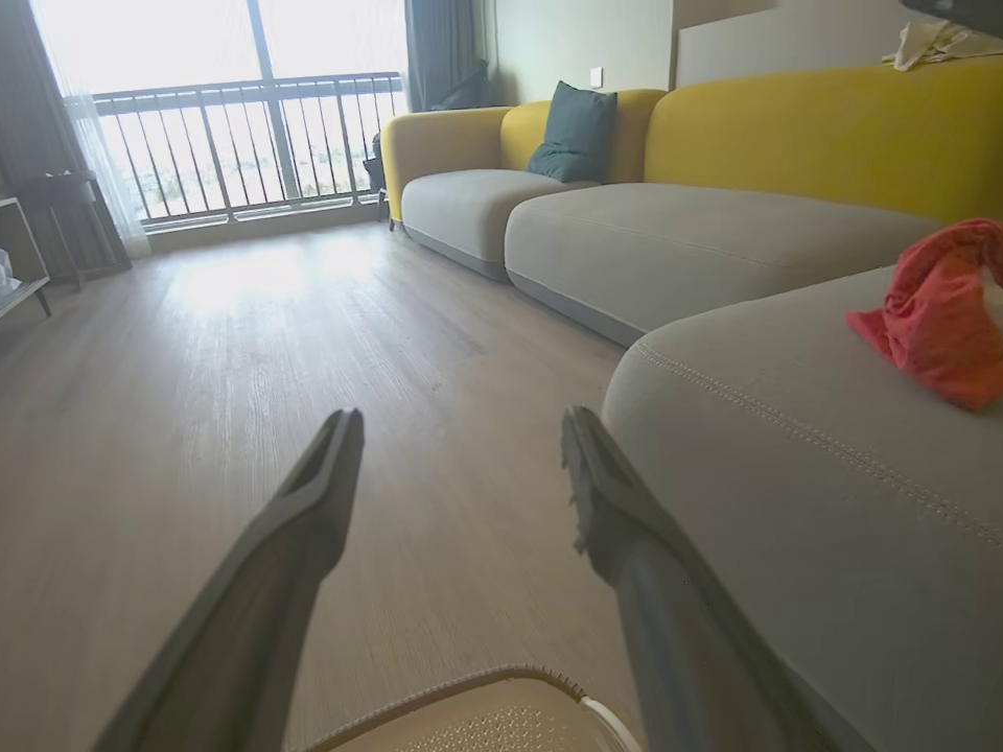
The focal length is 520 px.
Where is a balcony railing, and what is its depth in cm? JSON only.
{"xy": [236, 149], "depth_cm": 318.3}
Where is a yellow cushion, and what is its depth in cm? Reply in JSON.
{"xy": [942, 142], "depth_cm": 103.3}
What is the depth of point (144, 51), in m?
2.84
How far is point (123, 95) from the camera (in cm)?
284.5
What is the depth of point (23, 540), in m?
0.87
